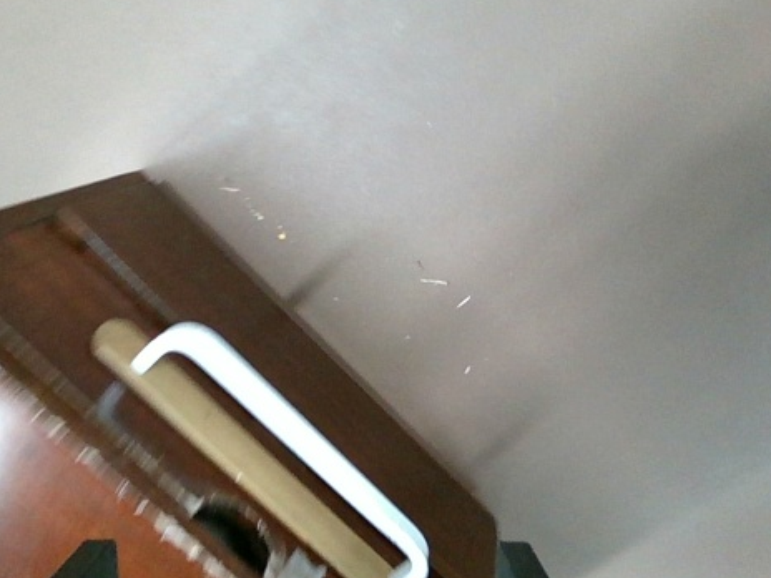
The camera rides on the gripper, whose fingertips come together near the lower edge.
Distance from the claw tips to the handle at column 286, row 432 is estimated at 0.12m.
